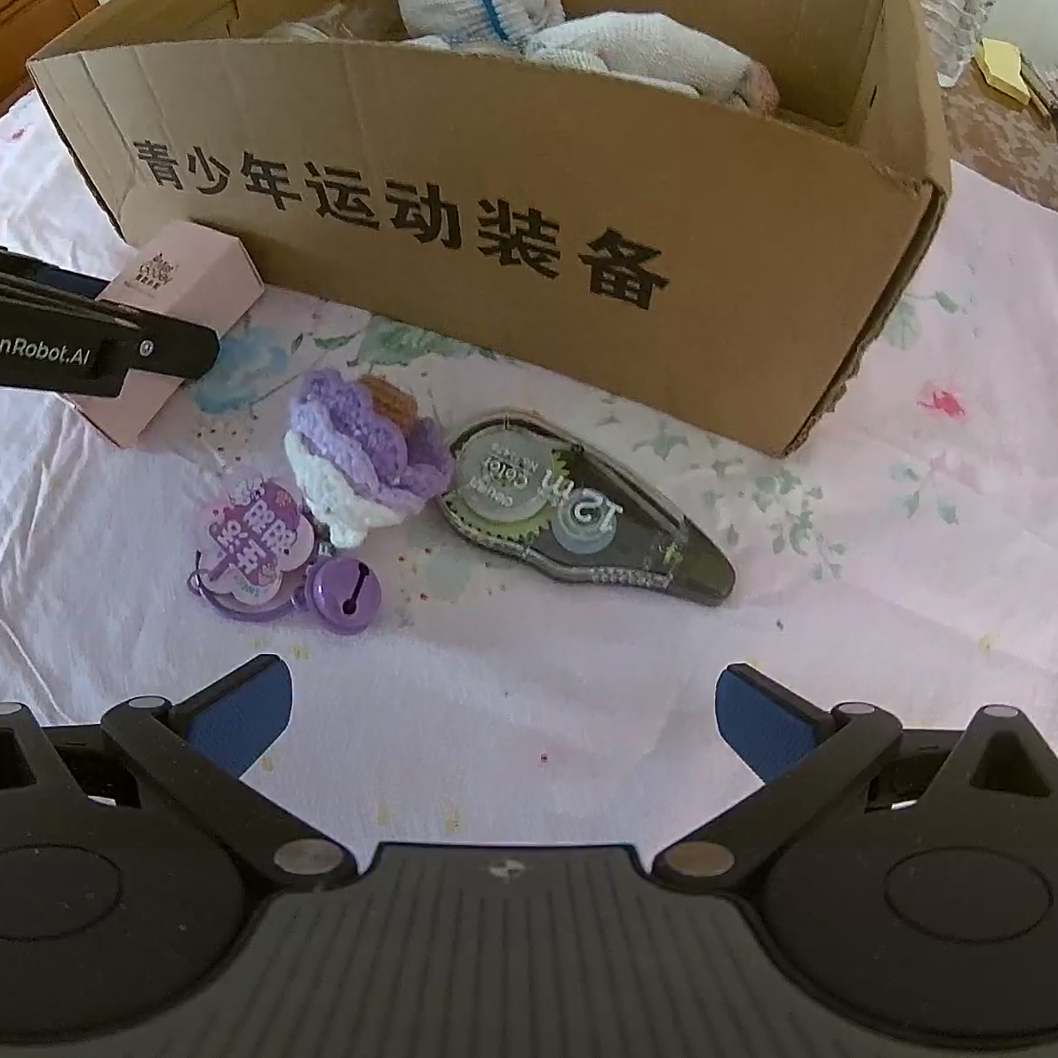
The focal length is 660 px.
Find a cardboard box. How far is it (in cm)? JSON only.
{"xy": [529, 258], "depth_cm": 16.2}
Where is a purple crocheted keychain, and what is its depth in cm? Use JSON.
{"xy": [361, 446], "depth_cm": 15.5}
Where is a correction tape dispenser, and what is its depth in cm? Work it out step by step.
Pixel: (572, 516)
Opposite edges: (451, 453), (730, 592)
Span in the image = sqrt((730 - 451)**2 + (592 - 453)**2) = 312 px
True span ~ 8.4 cm
Distance from the camera = focal length * true span / span in the image = 660 * 8.4 / 312 = 17.8 cm
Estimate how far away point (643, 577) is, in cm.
16.7
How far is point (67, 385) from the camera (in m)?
0.124
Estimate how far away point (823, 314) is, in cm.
13.3
